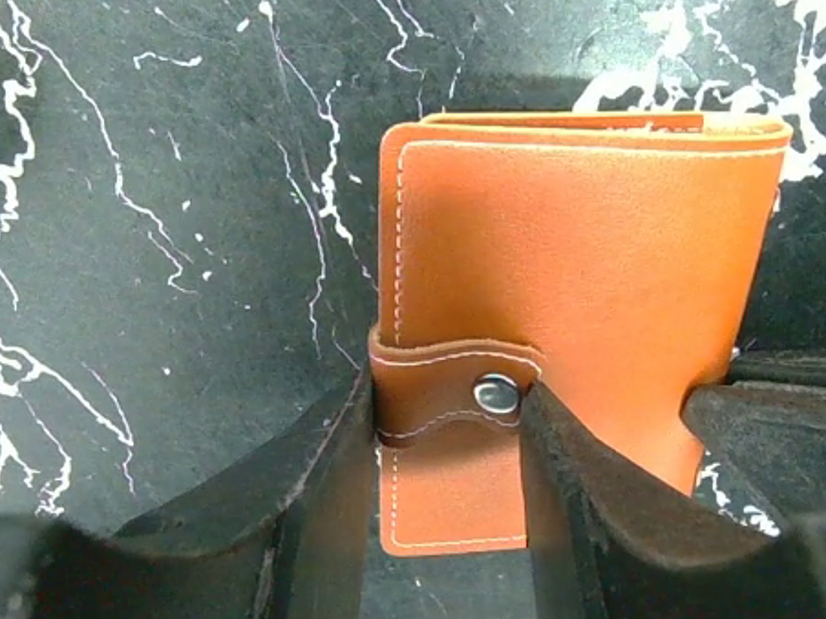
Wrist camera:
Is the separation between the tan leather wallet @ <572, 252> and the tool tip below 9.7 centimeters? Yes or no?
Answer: Yes
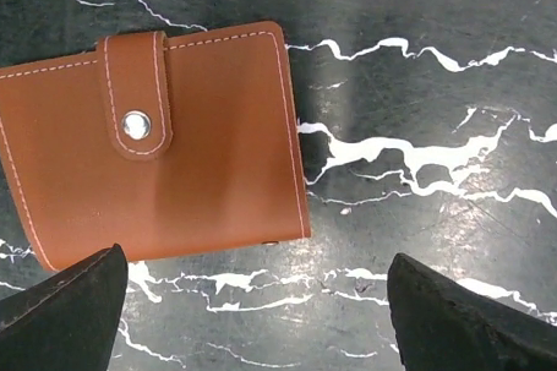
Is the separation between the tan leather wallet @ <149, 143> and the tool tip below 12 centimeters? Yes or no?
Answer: Yes
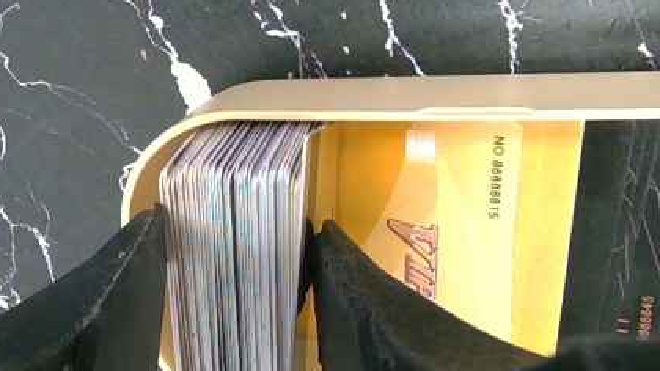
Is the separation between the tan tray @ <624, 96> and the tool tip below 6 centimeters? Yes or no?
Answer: No
